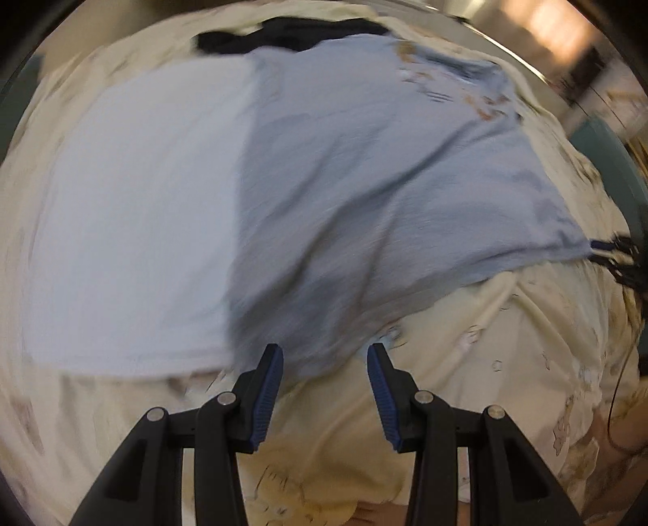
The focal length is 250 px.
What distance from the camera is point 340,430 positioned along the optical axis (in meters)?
0.132

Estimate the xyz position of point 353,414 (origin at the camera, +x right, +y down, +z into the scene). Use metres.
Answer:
(0.018, 0.083, 0.135)

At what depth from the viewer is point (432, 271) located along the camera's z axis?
0.566ft

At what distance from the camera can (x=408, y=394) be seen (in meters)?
0.080

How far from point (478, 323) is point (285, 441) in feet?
0.543

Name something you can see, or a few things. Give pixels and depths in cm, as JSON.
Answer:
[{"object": "blue garment", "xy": [385, 182], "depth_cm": 18.8}]

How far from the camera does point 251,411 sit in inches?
2.86

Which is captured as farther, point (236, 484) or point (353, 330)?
point (353, 330)

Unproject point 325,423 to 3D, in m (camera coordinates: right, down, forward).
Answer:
(0.001, 0.088, 0.133)

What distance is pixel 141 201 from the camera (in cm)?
14.9

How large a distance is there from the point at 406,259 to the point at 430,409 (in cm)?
12.0

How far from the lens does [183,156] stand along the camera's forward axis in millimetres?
164

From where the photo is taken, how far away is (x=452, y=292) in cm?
17.9

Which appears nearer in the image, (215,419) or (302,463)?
(215,419)

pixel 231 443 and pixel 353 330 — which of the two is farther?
pixel 353 330

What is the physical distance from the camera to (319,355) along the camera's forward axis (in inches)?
5.67

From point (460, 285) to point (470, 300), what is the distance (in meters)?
0.015

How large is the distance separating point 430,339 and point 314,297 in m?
0.087
